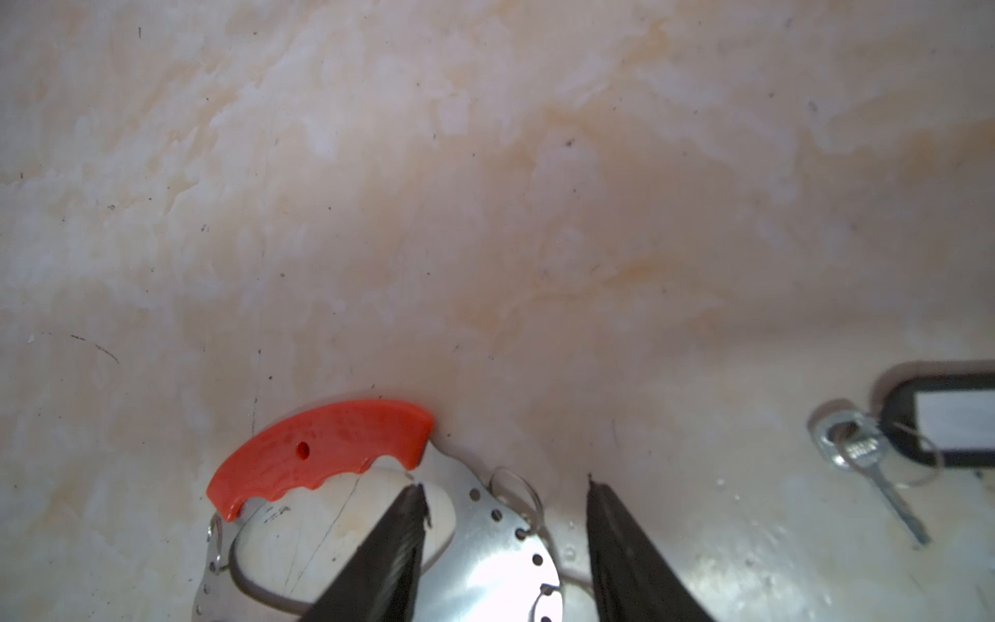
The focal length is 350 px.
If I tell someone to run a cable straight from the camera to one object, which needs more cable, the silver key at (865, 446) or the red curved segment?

the red curved segment

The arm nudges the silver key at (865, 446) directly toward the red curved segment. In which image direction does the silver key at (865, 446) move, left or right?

left

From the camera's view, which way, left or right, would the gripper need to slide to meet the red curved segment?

left

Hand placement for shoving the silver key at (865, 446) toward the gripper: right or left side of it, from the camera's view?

right

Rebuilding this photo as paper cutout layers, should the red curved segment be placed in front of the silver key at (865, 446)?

no

